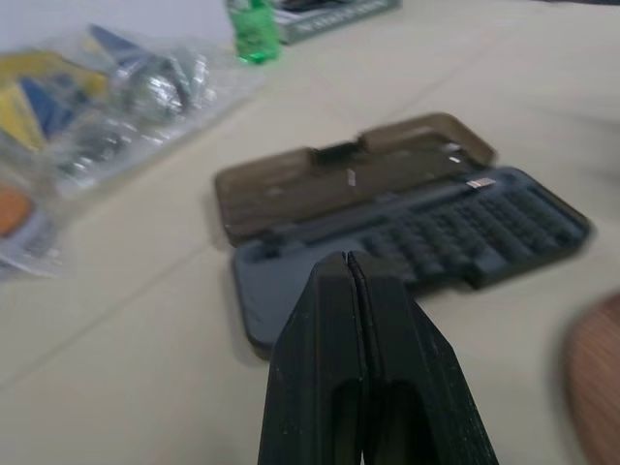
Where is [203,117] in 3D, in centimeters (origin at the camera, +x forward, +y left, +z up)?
(39.9, 10.9, 12.0)

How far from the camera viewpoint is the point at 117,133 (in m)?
0.357

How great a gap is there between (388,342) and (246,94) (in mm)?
452

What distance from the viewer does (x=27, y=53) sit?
419mm

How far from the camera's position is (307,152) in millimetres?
314

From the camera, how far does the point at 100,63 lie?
41.8 cm

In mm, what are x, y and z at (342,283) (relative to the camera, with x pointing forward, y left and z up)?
(75, -7, -10)

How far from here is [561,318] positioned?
0.191 m

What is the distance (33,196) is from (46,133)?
0.295 feet

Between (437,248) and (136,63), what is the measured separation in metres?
0.343

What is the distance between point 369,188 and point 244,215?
9.5 cm

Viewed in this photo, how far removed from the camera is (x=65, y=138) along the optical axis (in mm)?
335

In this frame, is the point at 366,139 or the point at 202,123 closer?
the point at 366,139

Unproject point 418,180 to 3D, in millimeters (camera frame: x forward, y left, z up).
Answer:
(286, -82, 39)

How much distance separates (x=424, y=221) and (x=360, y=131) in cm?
15.1

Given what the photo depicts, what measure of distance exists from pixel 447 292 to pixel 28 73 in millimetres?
472

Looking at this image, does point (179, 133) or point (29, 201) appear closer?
point (29, 201)

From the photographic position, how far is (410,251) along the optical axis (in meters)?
0.221

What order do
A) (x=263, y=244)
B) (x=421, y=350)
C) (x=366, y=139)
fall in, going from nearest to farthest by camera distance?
(x=421, y=350) < (x=263, y=244) < (x=366, y=139)

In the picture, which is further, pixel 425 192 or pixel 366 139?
pixel 366 139

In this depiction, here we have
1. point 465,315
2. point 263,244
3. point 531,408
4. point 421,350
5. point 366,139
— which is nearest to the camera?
point 421,350

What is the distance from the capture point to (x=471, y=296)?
0.686 feet

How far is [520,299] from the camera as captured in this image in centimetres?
20.3
